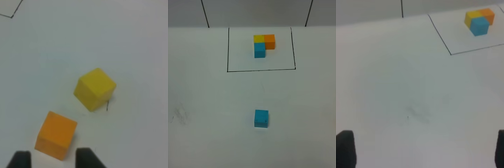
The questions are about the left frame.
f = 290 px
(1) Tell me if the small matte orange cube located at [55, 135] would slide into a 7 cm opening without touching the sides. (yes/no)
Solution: yes
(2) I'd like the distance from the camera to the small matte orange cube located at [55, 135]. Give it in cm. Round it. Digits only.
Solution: 36
